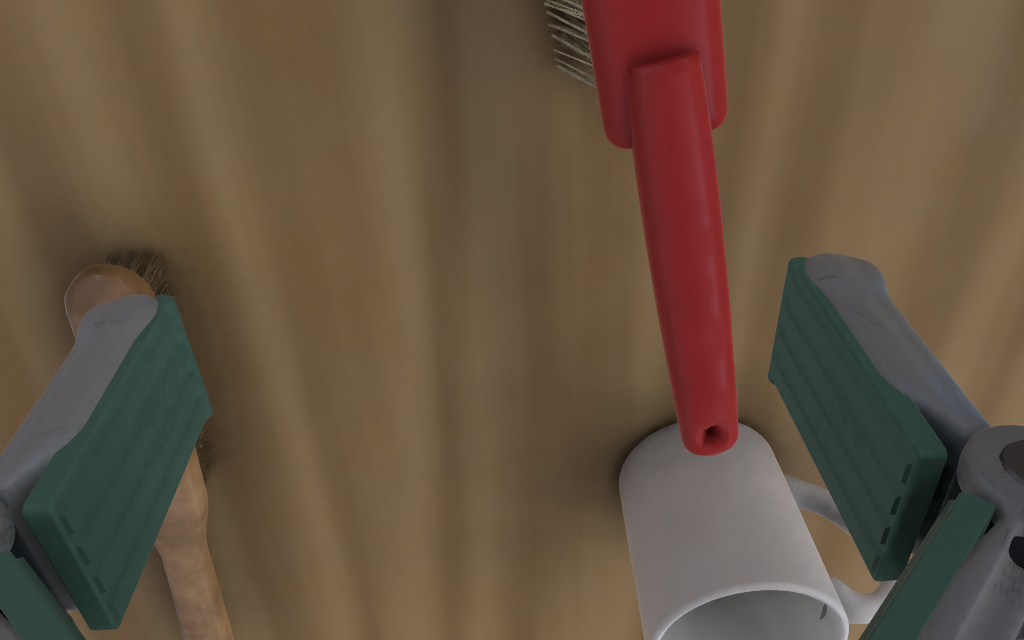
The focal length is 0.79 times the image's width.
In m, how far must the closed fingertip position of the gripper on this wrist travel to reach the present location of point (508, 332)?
0.211

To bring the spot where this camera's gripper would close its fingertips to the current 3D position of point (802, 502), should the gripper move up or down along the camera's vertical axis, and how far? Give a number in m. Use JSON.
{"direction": "down", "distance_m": 0.083}

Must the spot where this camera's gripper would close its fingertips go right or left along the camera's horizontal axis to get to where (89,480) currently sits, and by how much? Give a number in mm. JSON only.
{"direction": "left", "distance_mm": 48}

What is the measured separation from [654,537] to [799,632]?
0.255 feet

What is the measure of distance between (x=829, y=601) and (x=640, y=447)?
4.15 inches

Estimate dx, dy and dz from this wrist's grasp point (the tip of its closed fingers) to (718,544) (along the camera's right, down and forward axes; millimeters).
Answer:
(85, 85, 182)

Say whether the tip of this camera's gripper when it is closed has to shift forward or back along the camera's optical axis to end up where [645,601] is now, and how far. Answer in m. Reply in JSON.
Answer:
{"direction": "forward", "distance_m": 0.196}

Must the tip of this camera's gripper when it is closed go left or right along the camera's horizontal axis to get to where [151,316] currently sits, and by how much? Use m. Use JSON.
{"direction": "left", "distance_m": 0.050}

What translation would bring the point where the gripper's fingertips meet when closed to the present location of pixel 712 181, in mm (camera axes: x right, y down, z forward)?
(62, -42, 98)

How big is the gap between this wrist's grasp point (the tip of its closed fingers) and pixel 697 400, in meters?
0.154

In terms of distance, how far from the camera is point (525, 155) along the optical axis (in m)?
0.300

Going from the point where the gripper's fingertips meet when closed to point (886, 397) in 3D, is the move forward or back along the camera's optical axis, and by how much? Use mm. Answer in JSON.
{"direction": "back", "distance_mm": 34}

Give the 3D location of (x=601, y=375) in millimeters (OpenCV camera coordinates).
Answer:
(40, 25, 363)

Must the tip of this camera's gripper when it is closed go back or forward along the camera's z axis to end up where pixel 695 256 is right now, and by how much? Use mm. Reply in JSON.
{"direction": "forward", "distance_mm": 109}

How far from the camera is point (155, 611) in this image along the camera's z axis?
0.449m

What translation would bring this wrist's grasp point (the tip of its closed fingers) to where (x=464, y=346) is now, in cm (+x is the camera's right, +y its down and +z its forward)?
(-1.6, 0.9, 21.4)

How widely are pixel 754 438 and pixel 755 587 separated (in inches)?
3.46

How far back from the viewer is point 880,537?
10.3cm

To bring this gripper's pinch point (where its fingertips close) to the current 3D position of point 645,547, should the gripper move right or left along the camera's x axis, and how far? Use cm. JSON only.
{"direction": "right", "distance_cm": 6.0}

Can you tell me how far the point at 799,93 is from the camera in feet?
0.954
